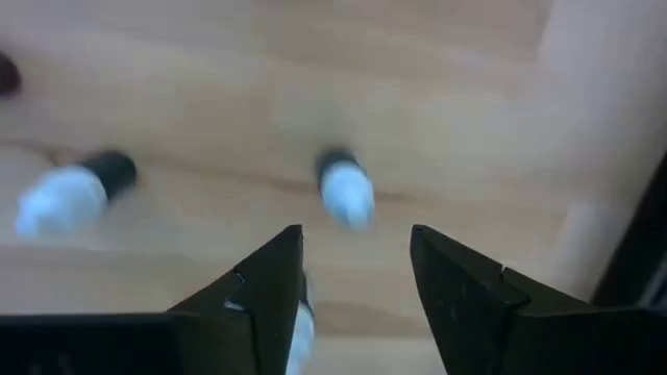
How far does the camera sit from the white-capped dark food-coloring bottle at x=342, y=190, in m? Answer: I'd estimate 0.115 m.
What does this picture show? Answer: A black two-fingered gripper is held above a light wooden surface with several small objects on it that are dark at one end and whitish at the other.
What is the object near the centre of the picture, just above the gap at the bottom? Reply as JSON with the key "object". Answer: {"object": "small bottle-like item with a dark end and a whitish end"}
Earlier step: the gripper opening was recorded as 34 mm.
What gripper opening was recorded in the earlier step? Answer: The recorded gripper opening was 34 mm.
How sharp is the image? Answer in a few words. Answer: Blurry, with soft detail.
